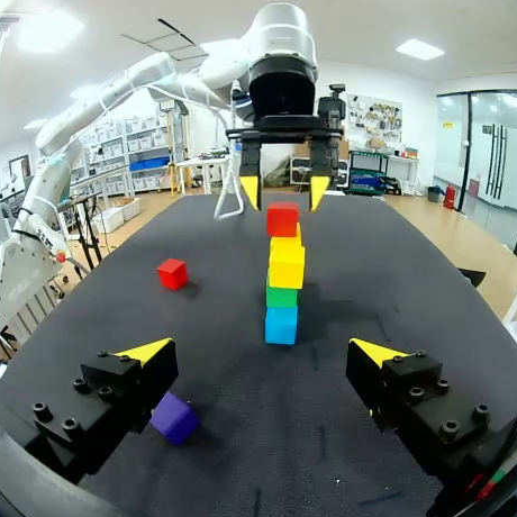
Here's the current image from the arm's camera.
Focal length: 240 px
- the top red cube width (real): 0.03 m.
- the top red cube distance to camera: 0.23 m.
